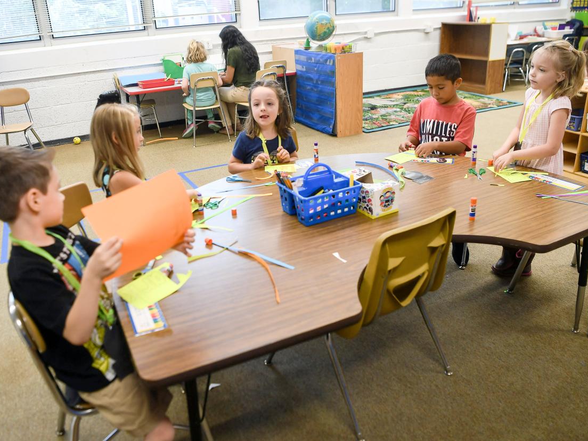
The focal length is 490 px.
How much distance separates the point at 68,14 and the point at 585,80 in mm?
5369

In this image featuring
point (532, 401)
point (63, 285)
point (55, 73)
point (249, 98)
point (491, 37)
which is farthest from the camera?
point (491, 37)

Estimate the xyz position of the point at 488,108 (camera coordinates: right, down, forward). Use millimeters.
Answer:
(2518, -1454, 6360)

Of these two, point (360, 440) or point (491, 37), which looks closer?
point (360, 440)

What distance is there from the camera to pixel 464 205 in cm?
184

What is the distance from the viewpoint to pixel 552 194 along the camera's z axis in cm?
192

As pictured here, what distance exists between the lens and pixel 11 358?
2.18 metres

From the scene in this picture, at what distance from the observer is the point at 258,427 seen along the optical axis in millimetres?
1745

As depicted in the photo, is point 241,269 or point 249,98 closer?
point 241,269

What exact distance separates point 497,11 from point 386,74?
2.34 m

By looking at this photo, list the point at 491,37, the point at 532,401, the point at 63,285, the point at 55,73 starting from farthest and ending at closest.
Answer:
the point at 491,37 > the point at 55,73 > the point at 532,401 > the point at 63,285

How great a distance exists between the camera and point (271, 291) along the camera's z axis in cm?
134

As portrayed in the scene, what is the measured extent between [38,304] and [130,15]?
5.64 m

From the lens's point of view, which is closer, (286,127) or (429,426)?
(429,426)

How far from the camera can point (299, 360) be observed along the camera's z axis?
2066mm

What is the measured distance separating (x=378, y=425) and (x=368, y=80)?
6.52 m

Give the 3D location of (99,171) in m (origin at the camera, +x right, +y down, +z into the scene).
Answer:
(-0.75, -0.19, 1.88)

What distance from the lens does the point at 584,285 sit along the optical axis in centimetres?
208

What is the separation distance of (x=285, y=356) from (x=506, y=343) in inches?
37.4

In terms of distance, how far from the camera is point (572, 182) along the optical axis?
6.65 ft

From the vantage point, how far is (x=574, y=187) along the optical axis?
1.97 metres

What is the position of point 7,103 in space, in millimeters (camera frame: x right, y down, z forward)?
(-2927, -1193, 4986)

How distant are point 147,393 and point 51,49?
17.5ft
